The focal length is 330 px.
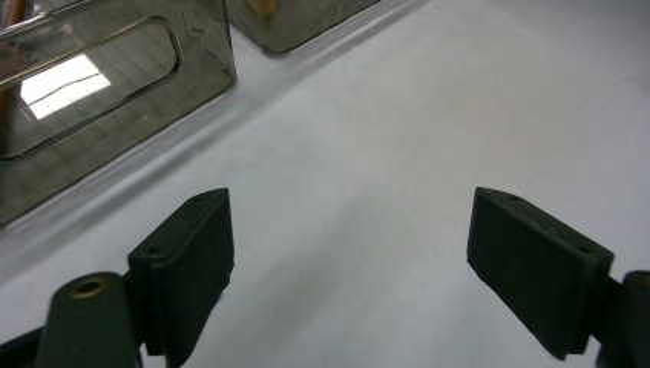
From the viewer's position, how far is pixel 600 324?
0.065 m

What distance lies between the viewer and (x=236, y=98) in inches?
7.80

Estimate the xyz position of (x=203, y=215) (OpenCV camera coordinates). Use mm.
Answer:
(-29, 7, 80)

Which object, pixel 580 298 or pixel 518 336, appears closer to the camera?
pixel 580 298

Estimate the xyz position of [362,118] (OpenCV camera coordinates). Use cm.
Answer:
(2.3, -3.9, 20.0)

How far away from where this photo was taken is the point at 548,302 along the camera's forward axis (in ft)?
0.238

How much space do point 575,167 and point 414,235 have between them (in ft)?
0.378

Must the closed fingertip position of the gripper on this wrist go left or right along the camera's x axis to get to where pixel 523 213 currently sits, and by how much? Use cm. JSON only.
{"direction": "right", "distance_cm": 3.8}

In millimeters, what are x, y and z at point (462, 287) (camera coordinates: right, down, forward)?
(64, 48, 155)

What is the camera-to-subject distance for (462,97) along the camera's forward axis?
8.54 inches

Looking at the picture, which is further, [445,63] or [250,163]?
[445,63]

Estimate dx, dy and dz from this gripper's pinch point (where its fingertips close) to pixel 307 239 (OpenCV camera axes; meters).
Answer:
(-0.018, 0.019, 0.046)

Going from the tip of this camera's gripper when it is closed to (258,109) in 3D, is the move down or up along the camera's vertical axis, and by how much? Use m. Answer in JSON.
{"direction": "up", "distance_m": 0.051}

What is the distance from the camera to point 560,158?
0.199 meters

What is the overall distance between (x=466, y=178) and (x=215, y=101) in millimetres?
151

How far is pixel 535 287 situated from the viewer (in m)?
0.075

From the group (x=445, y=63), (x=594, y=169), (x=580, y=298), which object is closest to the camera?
(x=580, y=298)

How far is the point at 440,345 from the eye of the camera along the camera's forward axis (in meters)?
0.142

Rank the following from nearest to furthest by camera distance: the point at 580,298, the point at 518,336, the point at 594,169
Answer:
1. the point at 580,298
2. the point at 518,336
3. the point at 594,169

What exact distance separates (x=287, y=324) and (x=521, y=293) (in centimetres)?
9.3

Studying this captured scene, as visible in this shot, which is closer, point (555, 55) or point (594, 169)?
point (594, 169)

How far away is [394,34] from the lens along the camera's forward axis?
0.242 metres

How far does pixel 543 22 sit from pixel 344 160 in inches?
8.80

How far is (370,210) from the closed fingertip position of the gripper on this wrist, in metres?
0.059

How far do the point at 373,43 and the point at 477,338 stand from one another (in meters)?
0.192

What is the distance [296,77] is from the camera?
211mm

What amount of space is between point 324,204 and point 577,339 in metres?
0.116
